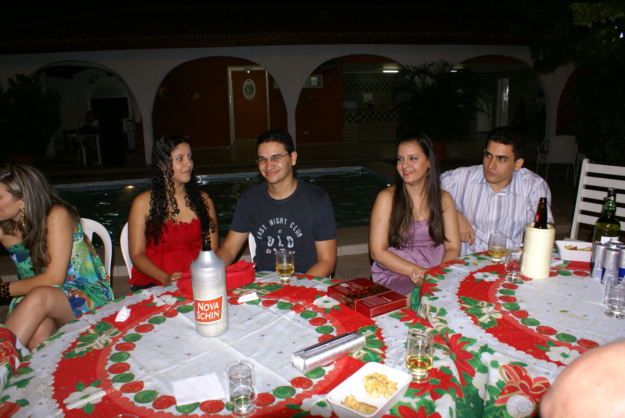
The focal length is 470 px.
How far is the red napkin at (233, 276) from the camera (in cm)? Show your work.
Opposite edges: (177, 286), (255, 269)
Actual span ≈ 30.5 cm
Span in pixels = √((255 - 177)² + (286 - 269)²) = 80 px
Depth = focal length · actual span / span in pixels = 470 · 30.5 / 80 = 179.2 cm
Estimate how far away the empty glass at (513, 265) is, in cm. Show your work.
Opposite edges: (514, 247), (511, 282)
Actual span ≈ 12.9 cm
Span in pixels = √((514 - 511)² + (282 - 247)²) = 35 px
Depth = focal length · actual span / span in pixels = 470 · 12.9 / 35 = 173.2 cm
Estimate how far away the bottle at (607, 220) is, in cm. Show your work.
Opposite edges: (611, 187), (606, 237)
Actual span ≈ 20.0 cm
Span in pixels = √((611 - 606)² + (237 - 187)²) = 50 px
Depth = focal length · actual span / span in pixels = 470 · 20.0 / 50 = 188.0 cm
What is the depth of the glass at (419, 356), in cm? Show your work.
Opposite edges: (420, 330), (417, 382)
Actual span ≈ 13.1 cm
Span in pixels = √((420 - 417)² + (382 - 330)²) = 52 px
Depth = focal length · actual span / span in pixels = 470 · 13.1 / 52 = 118.4 cm
